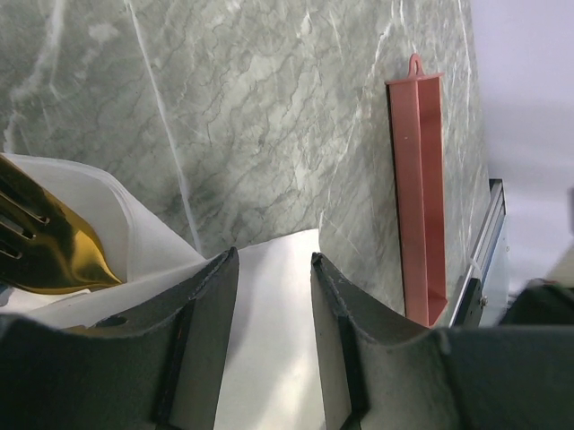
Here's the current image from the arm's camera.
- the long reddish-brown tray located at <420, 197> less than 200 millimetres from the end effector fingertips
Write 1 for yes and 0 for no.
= 1
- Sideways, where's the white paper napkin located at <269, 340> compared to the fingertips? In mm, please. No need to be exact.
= 2 left
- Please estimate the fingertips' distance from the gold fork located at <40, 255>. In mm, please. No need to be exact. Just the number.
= 82
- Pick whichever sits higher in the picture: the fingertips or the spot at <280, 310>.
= the fingertips
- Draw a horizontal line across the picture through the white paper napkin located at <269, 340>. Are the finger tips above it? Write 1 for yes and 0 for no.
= 1
